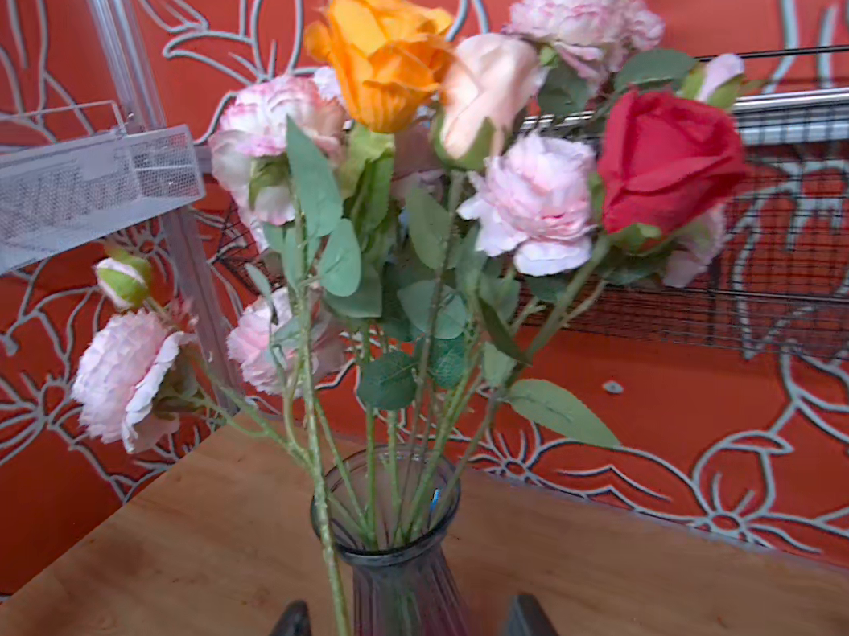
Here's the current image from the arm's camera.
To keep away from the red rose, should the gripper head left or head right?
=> left
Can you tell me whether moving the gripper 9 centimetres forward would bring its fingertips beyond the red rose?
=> No.
